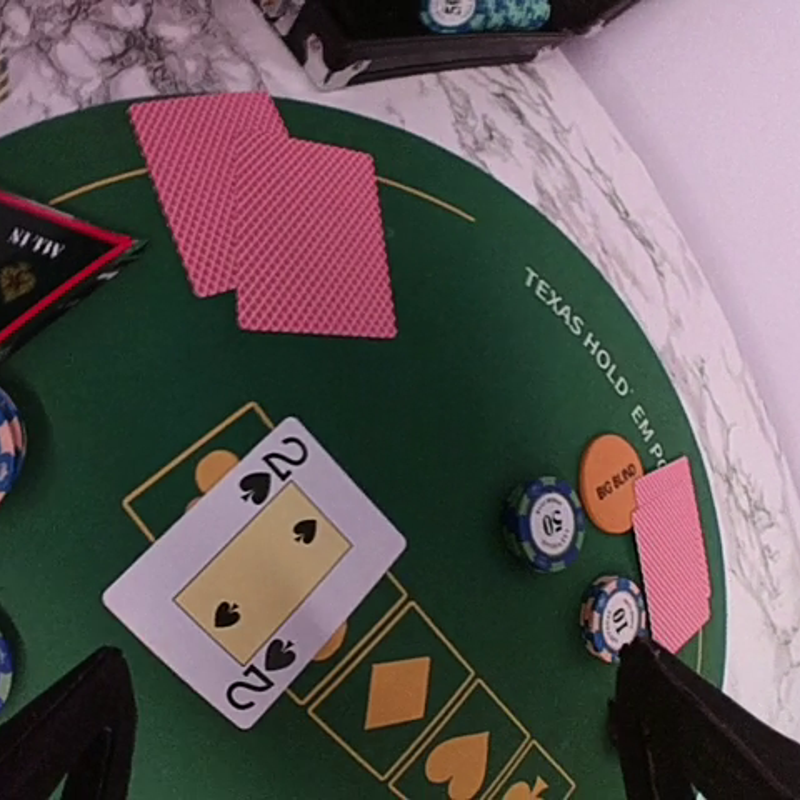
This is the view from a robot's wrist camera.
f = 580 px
In this photo, which way should my eyes move to go from the red-backed card seen at (309, 237) to the red-edged triangle, right or left?
(1) right (2) left
2
Reading the scene right to left like a line of text, which comes first, the red-edged triangle or the red-backed card seen at (309, 237)?
(1) the red-backed card (2) the red-edged triangle
1
